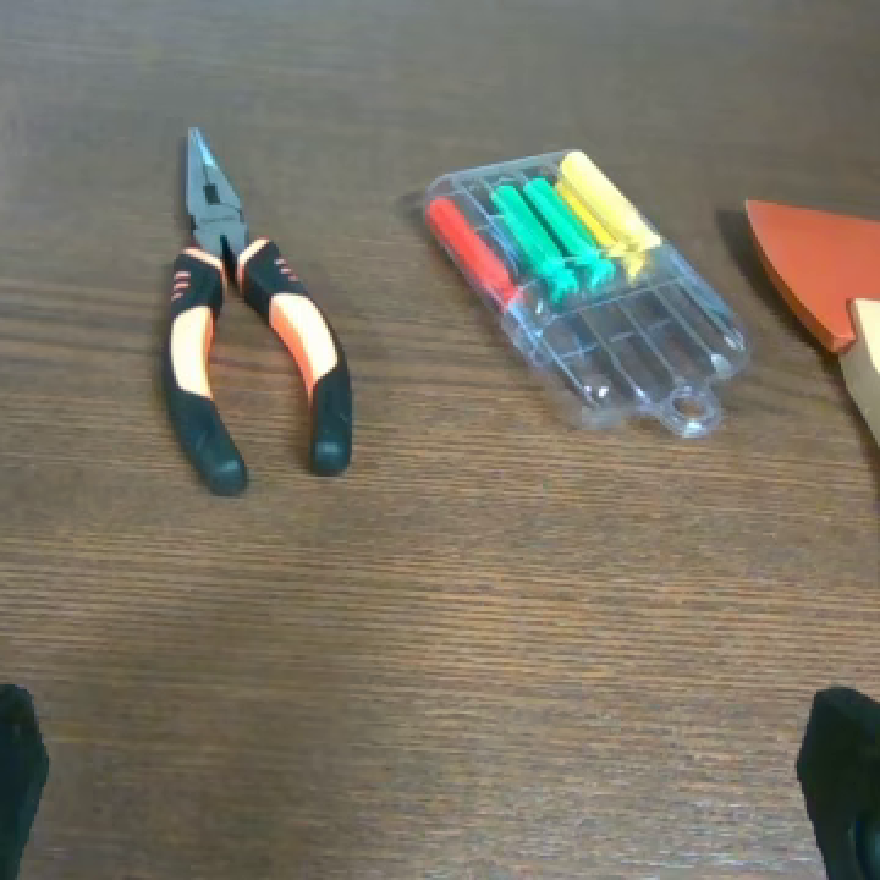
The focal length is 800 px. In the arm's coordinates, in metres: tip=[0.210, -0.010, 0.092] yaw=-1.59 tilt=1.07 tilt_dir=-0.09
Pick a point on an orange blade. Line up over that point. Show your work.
Orange blade: pixel (842, 257)
Going straight down, the gripper lands at: (363, 862)
Error right in the picture ≈ 0.174 m
Error up in the picture ≈ 0.208 m
Picture right, in the arm's axes = (cos(yaw), sin(yaw)) = (cos(-1.59), sin(-1.59)) = (-0.019, -1.000)
Picture up, in the arm's axes = (-sin(yaw), cos(yaw)) = (1.000, -0.019)
Move = error right · picture right + error up · picture up = 0.174 · (-0.019, -1.000) + 0.208 · (1.000, -0.019) = (0.205, -0.178) m
Goal = tip + move = (0.210, -0.010) + (0.205, -0.178) = (0.415, -0.188) m
Distance to move = √(0.205² + (-0.178)²) = 0.271 m
Lined up before moving (within 0.02 m)? 0.271 ≥ 0.02, so no
